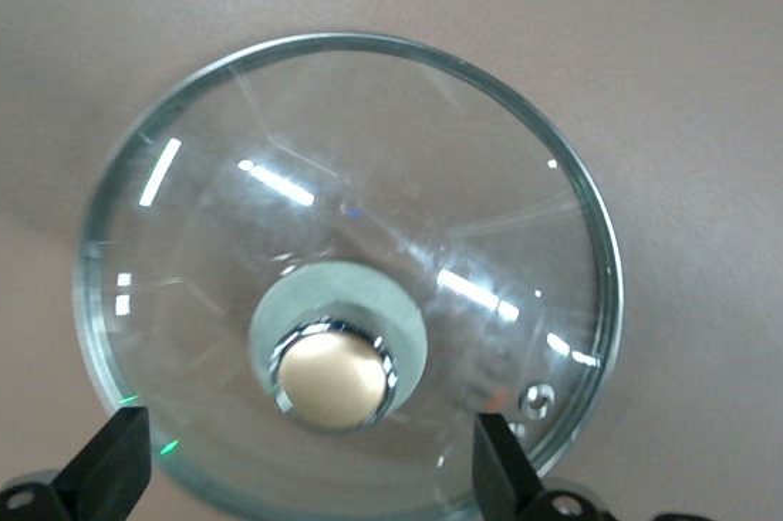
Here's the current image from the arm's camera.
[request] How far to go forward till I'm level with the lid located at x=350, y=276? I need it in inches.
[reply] Estimated 1.5 in.
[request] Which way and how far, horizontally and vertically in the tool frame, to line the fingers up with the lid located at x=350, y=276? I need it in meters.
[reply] It's 0.011 m right and 0.044 m up.
